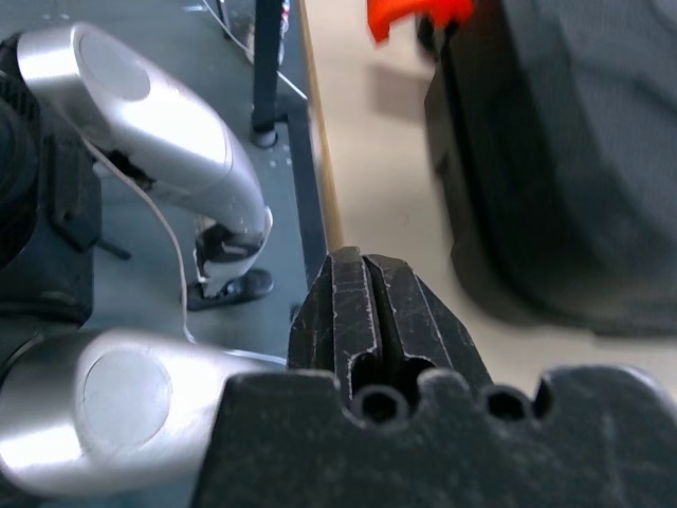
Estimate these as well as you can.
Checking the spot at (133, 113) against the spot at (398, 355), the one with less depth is the spot at (398, 355).
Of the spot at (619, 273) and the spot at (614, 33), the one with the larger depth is the spot at (614, 33).
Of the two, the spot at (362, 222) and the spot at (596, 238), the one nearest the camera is the spot at (596, 238).
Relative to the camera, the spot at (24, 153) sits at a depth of 22.9 cm.
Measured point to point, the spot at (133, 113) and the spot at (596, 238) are 34.5 cm apart.
